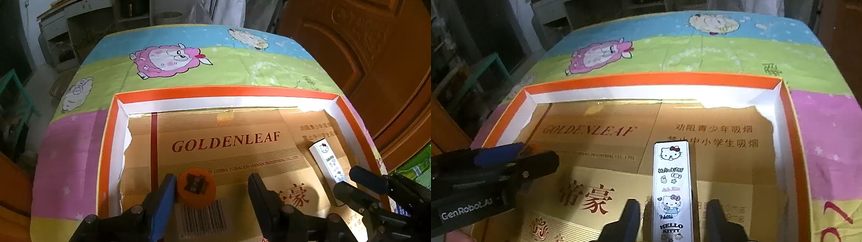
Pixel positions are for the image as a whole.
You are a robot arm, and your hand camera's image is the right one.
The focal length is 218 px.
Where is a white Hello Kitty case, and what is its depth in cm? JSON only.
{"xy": [674, 190], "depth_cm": 13.6}
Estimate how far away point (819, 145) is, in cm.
16.1
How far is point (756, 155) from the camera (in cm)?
15.7
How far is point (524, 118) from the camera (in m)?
0.23
